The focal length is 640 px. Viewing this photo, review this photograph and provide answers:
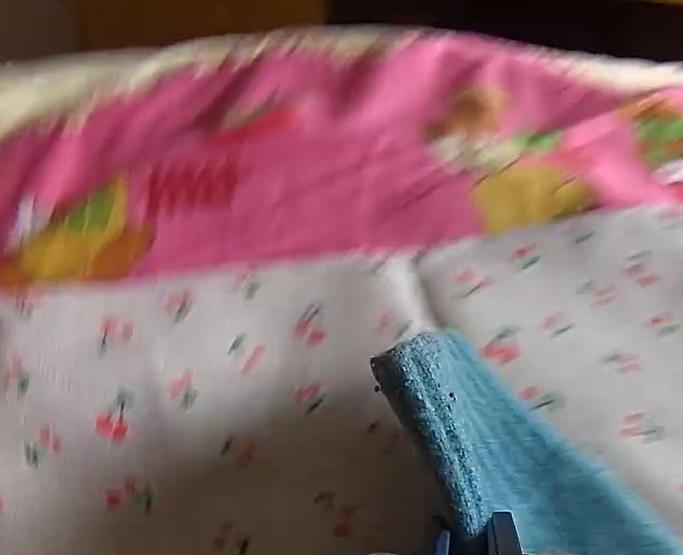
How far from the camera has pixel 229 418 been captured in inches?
9.03

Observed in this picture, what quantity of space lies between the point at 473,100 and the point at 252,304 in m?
0.192

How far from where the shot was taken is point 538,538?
0.157 metres

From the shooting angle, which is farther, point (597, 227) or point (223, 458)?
point (597, 227)

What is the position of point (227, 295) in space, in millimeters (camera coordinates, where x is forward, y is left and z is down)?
(266, 48, 6)

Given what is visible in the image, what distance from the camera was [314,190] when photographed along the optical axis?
29.4 centimetres

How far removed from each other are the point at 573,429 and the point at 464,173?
0.139m

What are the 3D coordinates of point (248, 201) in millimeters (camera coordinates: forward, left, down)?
(289, 43, -35)

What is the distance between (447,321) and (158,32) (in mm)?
788

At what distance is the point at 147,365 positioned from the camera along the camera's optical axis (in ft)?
0.786

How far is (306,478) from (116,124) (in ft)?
0.870

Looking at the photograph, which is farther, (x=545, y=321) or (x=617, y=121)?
(x=617, y=121)

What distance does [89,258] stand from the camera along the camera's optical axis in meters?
0.270

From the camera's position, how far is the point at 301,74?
0.384 m

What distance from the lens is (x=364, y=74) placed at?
377mm

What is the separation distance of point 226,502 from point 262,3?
2.635 ft

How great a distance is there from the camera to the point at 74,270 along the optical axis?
267 millimetres

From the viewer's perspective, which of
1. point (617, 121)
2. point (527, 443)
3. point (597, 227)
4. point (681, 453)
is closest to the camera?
point (527, 443)

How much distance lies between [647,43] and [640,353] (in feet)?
2.904

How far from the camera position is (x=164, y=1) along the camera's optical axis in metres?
0.839

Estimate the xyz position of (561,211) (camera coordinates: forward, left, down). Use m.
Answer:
(0.298, -0.106, -0.034)

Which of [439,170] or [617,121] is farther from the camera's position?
[617,121]

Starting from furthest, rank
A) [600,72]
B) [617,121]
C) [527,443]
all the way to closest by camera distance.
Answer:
[600,72], [617,121], [527,443]
